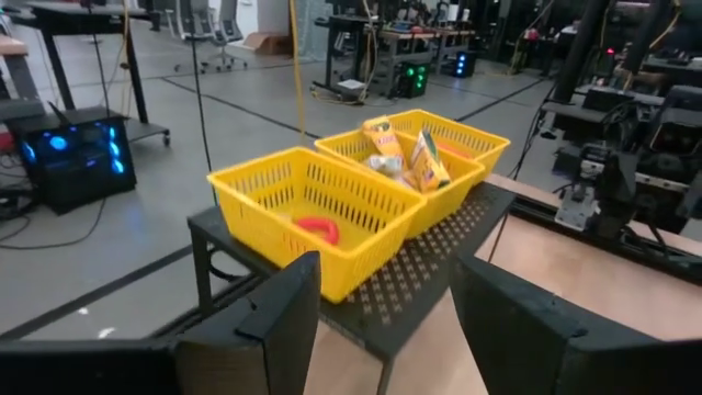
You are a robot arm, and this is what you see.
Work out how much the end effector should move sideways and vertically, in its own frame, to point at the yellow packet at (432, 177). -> 64mm right and 38mm down
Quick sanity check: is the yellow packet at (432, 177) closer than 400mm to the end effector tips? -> yes
